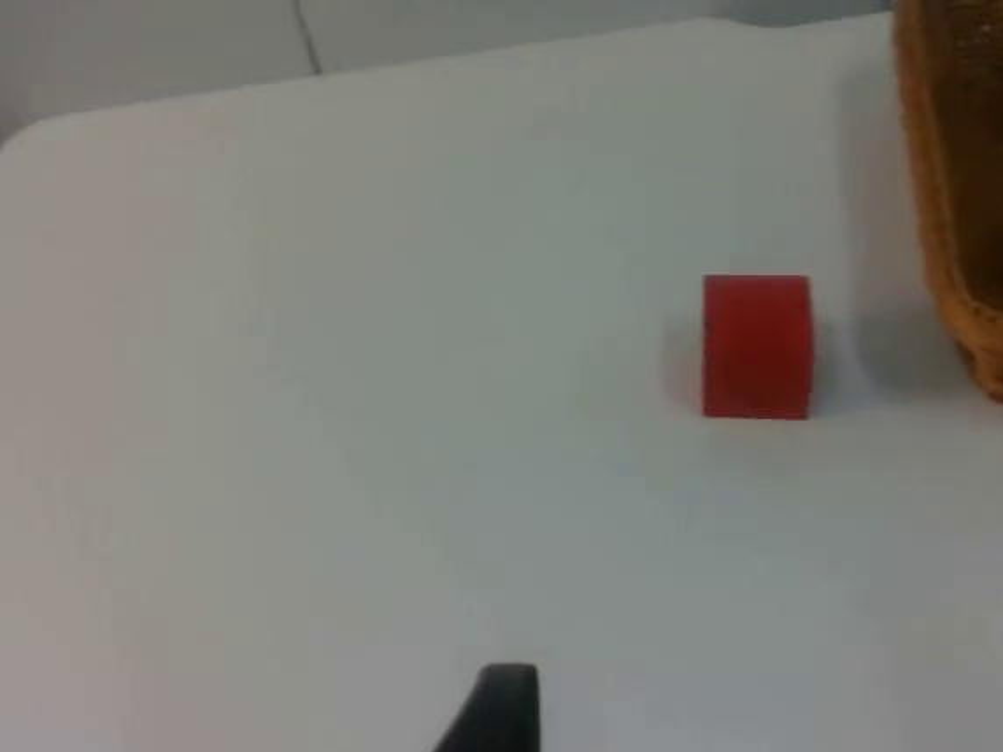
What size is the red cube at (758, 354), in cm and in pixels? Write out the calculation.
True size ≈ 6.6 cm
Endpoints: (758, 276), (758, 418)
Size in pixels = 418 − 276 = 142 px
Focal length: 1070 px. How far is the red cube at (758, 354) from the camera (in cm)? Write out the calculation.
Distance from the camera = focal length × true size ÷ size in pixels = 1070 × 6.6 ÷ 142 = 49.7 cm
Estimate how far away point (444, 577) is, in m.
0.470
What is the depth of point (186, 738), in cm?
43.1
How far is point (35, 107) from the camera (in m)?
0.718
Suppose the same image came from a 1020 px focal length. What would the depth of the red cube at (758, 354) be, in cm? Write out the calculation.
Distance from the camera = focal length × true size ÷ size in pixels = 1020 × 6.6 ÷ 142 = 47.4 cm
